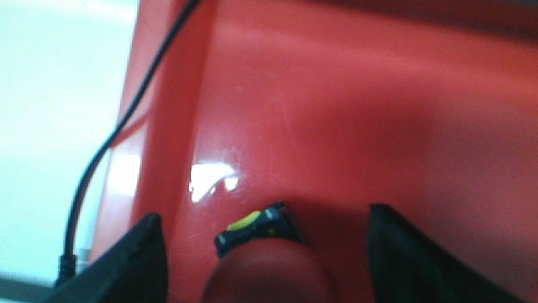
[request] Is the red plastic tray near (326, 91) within a radius of 20 centimetres around the gripper fingertips?
[reply] Yes
